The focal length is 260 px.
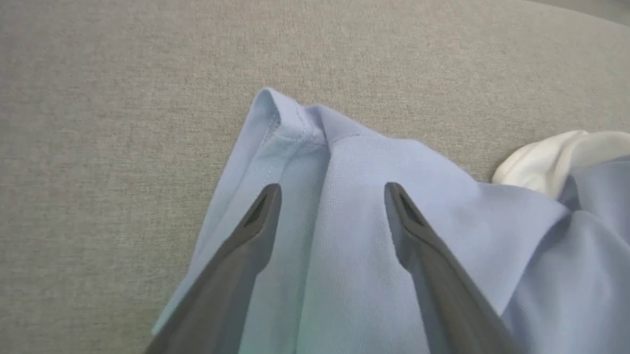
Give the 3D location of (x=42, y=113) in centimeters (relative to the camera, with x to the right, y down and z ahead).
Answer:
(-14.0, -3.3, 13.1)

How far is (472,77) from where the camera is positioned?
0.194 m

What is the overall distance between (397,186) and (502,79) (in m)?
0.175

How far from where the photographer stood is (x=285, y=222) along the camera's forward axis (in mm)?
132

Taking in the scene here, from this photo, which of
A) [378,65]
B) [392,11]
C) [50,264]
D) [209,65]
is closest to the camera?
[50,264]

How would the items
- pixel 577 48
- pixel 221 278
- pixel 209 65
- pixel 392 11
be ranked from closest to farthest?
pixel 221 278, pixel 209 65, pixel 392 11, pixel 577 48

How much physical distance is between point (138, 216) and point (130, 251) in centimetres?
1.6

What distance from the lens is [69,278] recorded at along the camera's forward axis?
4.42 inches

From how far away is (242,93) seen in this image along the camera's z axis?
153mm

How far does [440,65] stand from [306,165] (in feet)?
0.450

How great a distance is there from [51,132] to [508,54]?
0.323 meters

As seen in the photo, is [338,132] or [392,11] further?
[392,11]

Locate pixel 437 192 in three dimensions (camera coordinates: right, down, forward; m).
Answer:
(0.066, 0.008, 0.138)

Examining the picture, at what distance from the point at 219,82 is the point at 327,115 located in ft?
0.221

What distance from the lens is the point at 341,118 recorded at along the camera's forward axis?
0.144 metres

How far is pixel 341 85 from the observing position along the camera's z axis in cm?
16.8

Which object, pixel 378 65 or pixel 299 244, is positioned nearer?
pixel 299 244

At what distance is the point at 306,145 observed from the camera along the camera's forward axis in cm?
14.0

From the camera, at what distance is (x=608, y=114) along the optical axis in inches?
8.49

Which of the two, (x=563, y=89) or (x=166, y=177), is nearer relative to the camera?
(x=166, y=177)

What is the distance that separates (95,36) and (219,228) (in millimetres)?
139

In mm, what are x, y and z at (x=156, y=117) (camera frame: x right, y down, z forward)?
(-85, -32, 140)

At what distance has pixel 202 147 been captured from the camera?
0.139 metres
